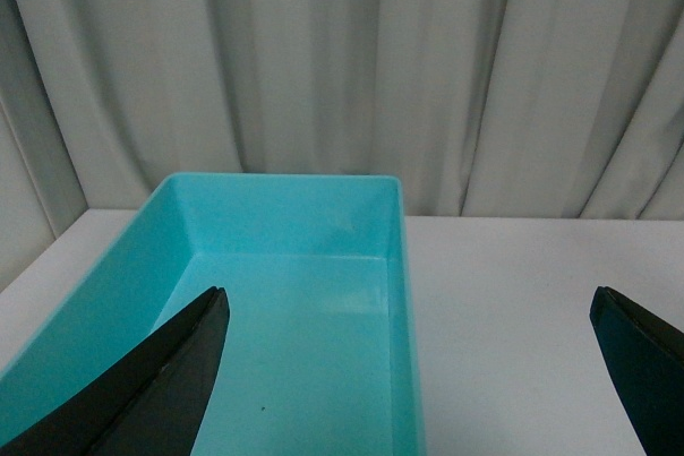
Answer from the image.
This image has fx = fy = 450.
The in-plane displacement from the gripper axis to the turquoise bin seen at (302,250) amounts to 7.4 cm to the left and 23.4 cm down.
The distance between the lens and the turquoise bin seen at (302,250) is 50.2 cm.
